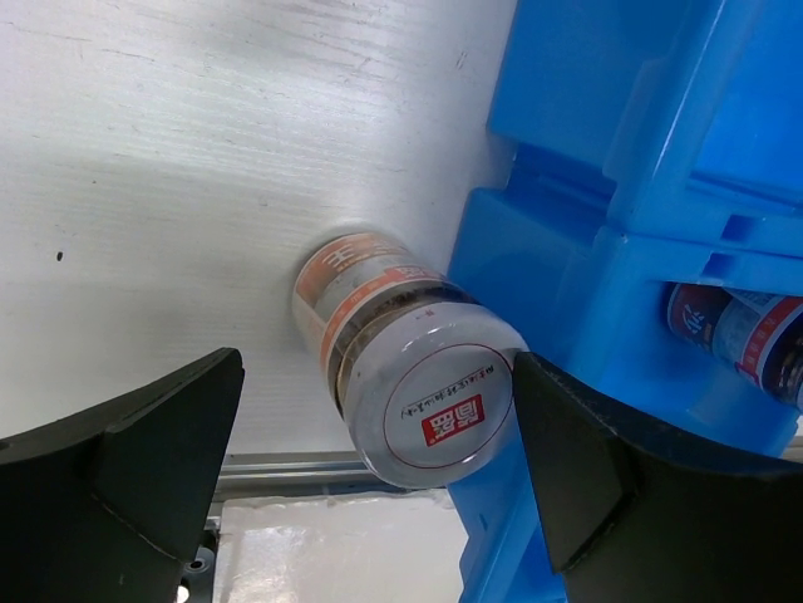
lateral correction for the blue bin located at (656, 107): Right
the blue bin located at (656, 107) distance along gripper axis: 27 millimeters
